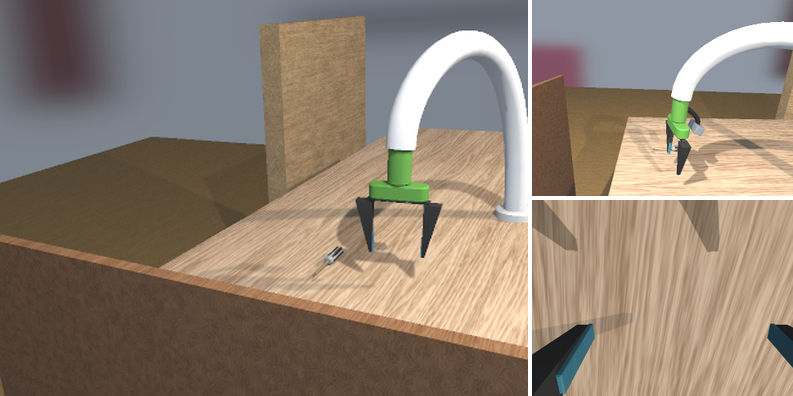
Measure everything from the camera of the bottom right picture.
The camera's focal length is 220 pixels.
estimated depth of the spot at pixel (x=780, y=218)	14.3 centimetres
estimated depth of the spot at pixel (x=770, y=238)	14.8 centimetres
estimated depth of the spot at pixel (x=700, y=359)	18.7 centimetres
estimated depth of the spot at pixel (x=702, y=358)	18.7 centimetres
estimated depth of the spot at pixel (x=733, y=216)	14.2 centimetres
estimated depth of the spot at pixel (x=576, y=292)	16.4 centimetres
